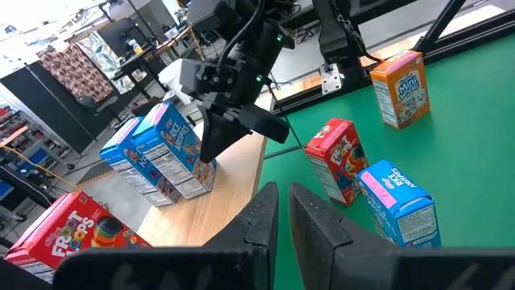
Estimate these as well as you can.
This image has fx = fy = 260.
width of the red cereal box at pixel column 333, row 150?
Best guess: 8.0 cm.
Ranking the orange box at pixel column 397, row 76 and the red cereal box at pixel column 333, row 150 by distance from the camera, which comes out farther?
Farther: the orange box
From the image, estimate how long the orange box at pixel column 397, row 76 really is.
Somewhere around 12.9 cm.
